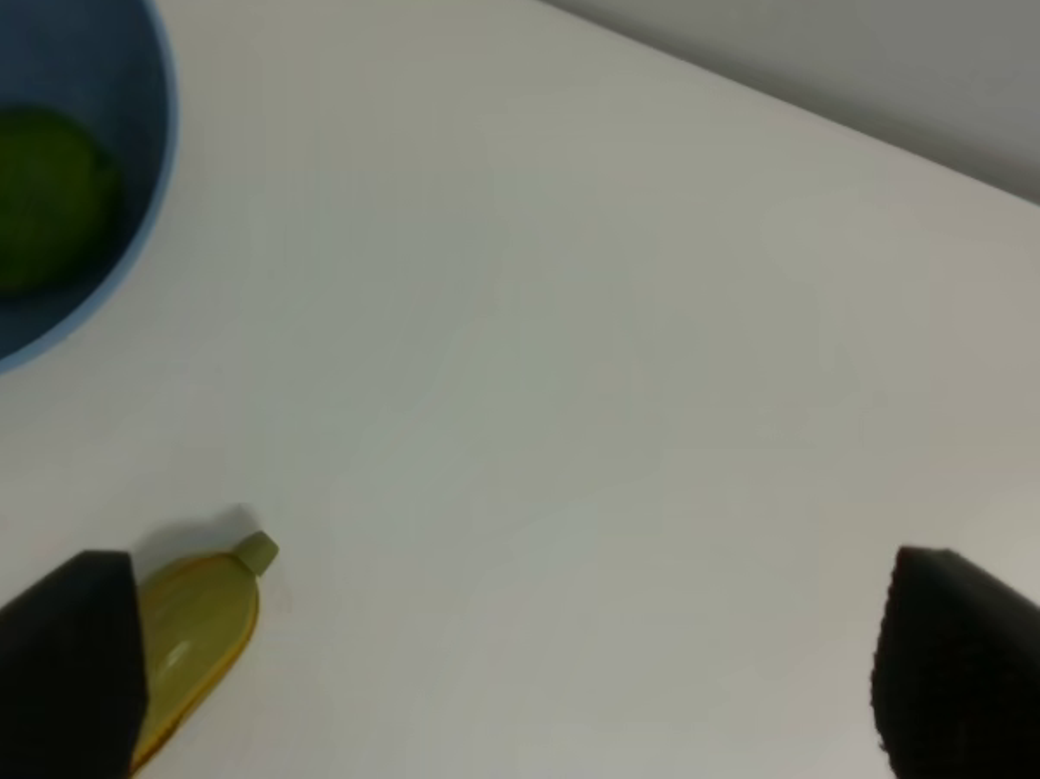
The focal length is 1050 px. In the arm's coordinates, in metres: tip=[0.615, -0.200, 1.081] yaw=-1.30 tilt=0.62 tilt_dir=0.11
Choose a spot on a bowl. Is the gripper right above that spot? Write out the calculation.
Bowl: pixel (56, 28)
Where the gripper would land: (373, 606)
Error right in the image: about -0.132 m
Error up in the image: about 0.220 m
Image right, in the arm's axes = (cos(yaw), sin(yaw)) = (cos(-1.30), sin(-1.30)) = (0.267, -0.964)
Image up, in the arm's axes = (-sin(yaw), cos(yaw)) = (0.964, 0.267)
Move = error right * image right + error up * image up = -0.132 * (0.267, -0.964) + 0.220 * (0.964, 0.267) = (0.177, 0.186) m
Goal = tip + move = (0.615, -0.200) + (0.177, 0.186) = (0.792, -0.014) m
Length of the move = sqrt(0.177^2 + 0.186^2) = 0.257 m
Lined up (within 0.02 m)? 0.257 >= 0.02, so no
